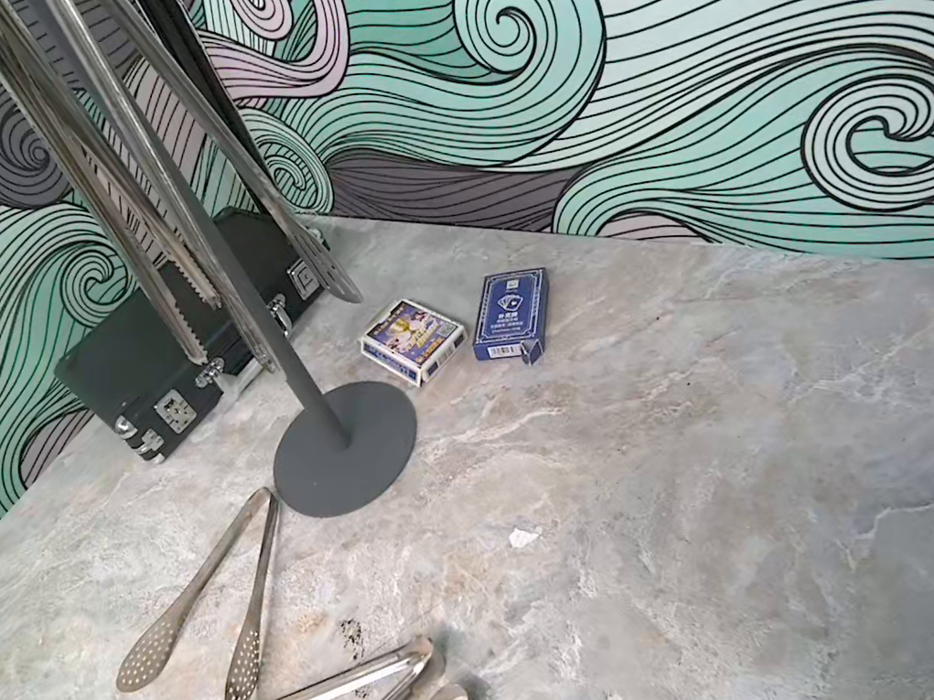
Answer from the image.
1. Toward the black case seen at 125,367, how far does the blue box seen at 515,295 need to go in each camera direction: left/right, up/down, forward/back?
left 41.3 cm, then down 5.9 cm, then forward 8.9 cm
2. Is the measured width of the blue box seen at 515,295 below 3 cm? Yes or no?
no
